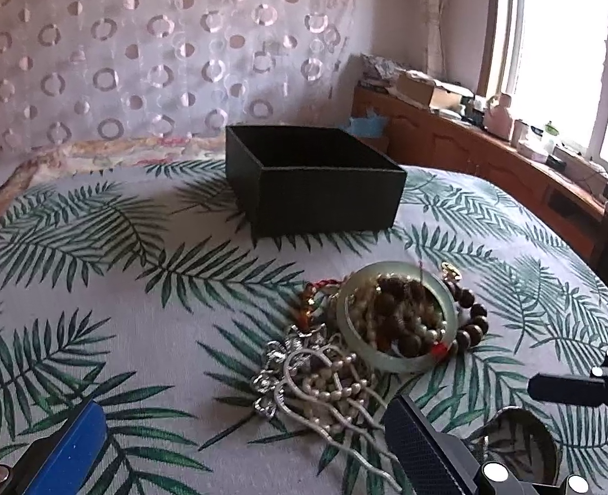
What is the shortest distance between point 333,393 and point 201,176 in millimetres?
279

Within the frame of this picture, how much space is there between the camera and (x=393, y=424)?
3.96 inches

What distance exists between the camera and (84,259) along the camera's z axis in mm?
216

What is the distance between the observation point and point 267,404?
145 mm

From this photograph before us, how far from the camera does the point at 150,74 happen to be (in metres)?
1.715

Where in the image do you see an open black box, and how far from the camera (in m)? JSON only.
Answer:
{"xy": [314, 184], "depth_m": 0.253}

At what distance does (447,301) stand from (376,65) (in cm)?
227.4

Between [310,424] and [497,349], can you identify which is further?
[497,349]

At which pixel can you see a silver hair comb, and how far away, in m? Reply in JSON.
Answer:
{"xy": [319, 387], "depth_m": 0.157}

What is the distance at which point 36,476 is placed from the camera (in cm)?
4.8

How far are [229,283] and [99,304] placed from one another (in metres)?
0.084

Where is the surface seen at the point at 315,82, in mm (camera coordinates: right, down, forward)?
(113, -1087, 2111)

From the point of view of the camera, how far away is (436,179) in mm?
468

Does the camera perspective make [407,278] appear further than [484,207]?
No

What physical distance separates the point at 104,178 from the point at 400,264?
1.040 feet

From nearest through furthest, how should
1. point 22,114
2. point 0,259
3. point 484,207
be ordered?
1. point 0,259
2. point 484,207
3. point 22,114

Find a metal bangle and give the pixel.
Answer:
(522, 441)

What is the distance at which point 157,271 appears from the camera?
216mm

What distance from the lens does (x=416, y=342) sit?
18.0 centimetres

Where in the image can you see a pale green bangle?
(394, 314)

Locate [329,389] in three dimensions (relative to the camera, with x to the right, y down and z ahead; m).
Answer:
(0.014, 0.069, 0.160)
